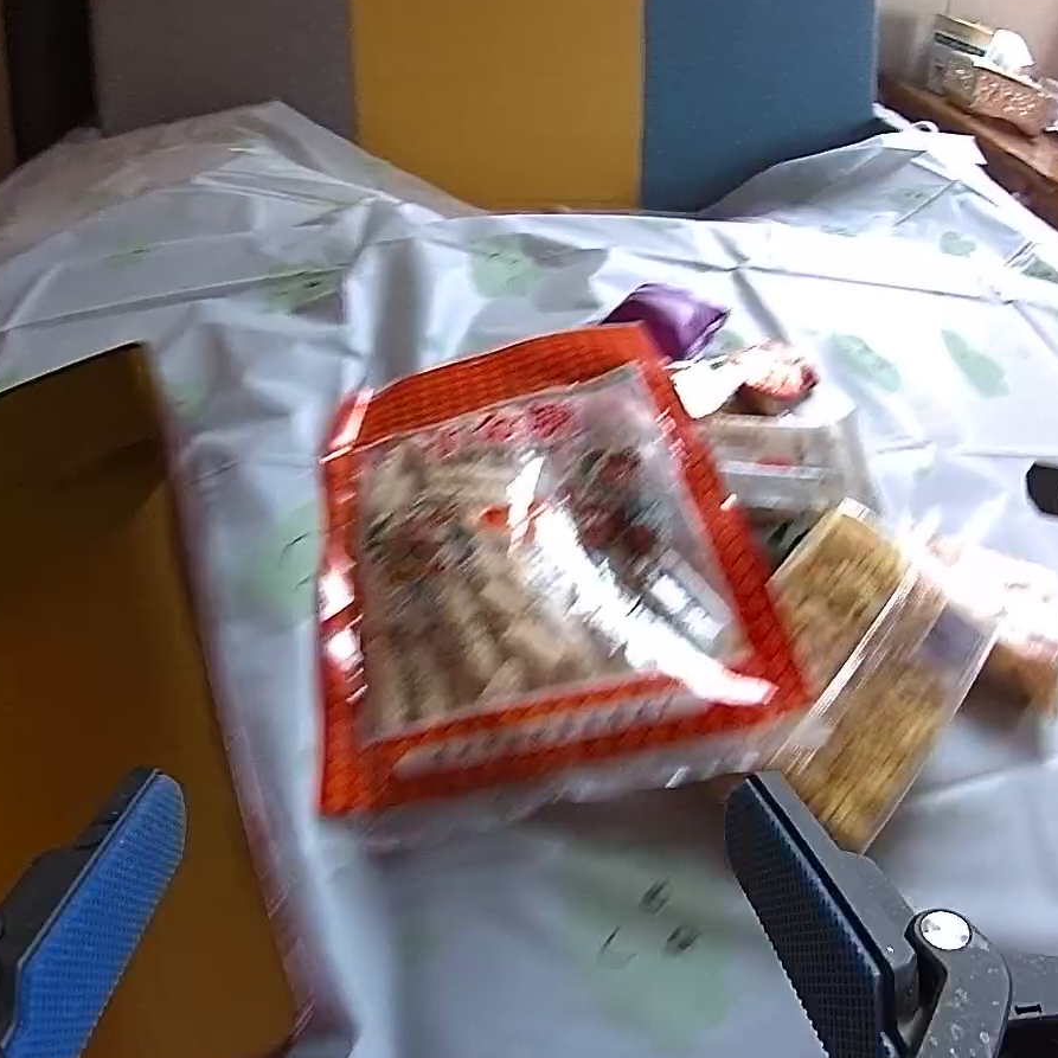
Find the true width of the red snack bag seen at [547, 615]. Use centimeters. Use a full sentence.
The red snack bag seen at [547, 615] has a width of 14.3 cm.

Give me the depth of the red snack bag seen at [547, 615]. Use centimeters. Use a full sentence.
The z-distance from the camera to the red snack bag seen at [547, 615] is 21.6 cm.

